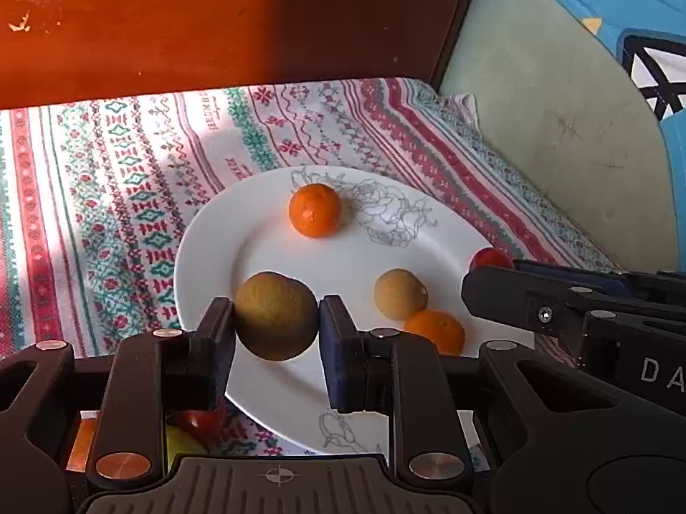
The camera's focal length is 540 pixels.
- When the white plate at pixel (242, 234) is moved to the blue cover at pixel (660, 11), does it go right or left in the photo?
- Right.
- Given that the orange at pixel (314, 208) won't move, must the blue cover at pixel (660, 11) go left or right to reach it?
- Left.
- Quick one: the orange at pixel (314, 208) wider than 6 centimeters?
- No.
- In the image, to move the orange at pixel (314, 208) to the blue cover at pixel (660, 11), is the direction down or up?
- Up.
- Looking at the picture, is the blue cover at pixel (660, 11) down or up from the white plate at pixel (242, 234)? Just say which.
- Up.
